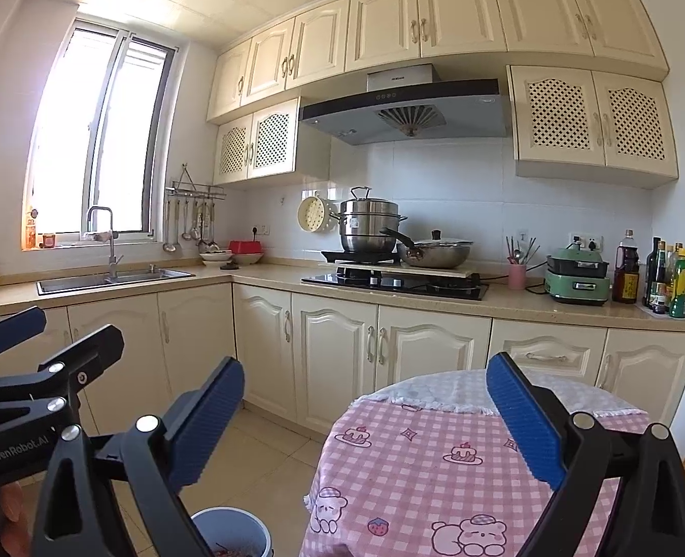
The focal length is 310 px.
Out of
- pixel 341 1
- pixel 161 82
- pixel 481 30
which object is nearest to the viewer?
pixel 481 30

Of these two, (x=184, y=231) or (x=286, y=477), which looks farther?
(x=184, y=231)

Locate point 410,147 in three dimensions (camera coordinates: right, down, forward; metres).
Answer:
(0.361, -0.712, 1.571)

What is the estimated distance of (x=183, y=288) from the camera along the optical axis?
50.74 inches

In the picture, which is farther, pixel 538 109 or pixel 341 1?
pixel 341 1

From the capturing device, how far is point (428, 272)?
1129mm

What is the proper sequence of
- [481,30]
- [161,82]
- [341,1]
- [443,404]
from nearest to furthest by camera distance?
[443,404]
[481,30]
[341,1]
[161,82]

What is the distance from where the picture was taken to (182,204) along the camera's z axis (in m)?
1.799

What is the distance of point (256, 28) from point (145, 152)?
109.0cm

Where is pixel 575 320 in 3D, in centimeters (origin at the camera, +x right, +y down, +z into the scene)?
(71.1, 13.7, 76.4)

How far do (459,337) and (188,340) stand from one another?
3.841 feet

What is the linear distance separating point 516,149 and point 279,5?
158.0 centimetres

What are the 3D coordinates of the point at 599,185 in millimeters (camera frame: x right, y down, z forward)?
(1219, -440, 1072)

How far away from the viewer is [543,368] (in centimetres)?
83.2

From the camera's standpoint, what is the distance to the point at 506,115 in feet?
3.600

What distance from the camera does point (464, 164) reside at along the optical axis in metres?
1.430

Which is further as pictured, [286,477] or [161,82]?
[161,82]

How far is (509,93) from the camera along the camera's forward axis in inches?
41.98

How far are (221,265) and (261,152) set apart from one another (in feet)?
2.419

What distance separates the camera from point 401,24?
1.064 meters

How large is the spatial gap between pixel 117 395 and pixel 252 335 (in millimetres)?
744

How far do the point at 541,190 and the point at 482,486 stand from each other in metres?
1.403

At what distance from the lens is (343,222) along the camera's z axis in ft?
4.711
